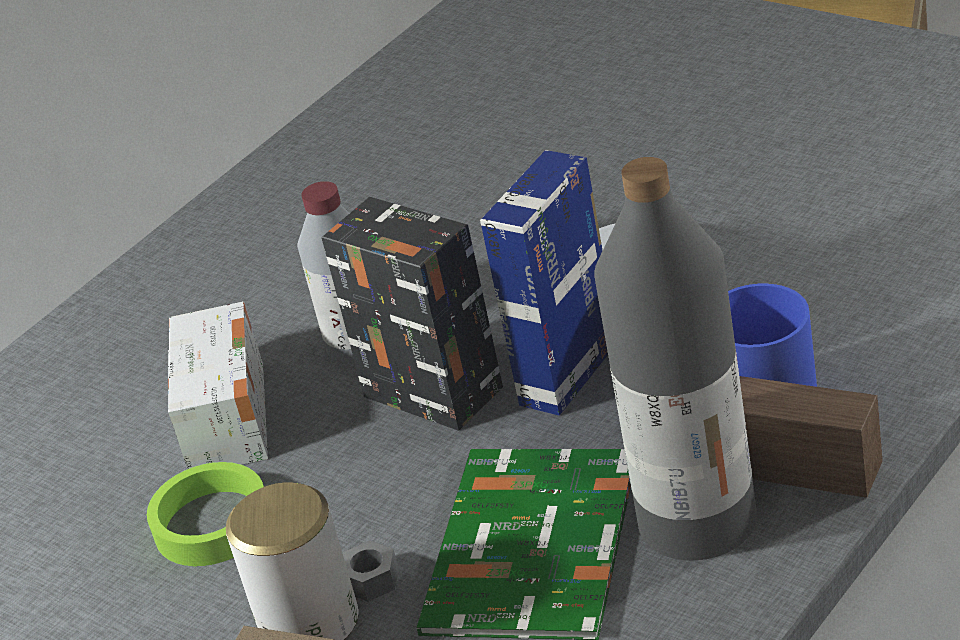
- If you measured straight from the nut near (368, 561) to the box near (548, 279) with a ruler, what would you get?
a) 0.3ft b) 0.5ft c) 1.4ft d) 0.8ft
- d
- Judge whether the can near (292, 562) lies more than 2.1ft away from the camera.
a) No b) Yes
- b
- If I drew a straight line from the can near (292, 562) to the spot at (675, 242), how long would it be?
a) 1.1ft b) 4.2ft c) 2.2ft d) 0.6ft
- a
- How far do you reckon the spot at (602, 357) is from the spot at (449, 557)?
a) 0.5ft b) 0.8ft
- b
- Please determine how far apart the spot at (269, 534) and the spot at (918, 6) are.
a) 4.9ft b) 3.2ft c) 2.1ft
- a
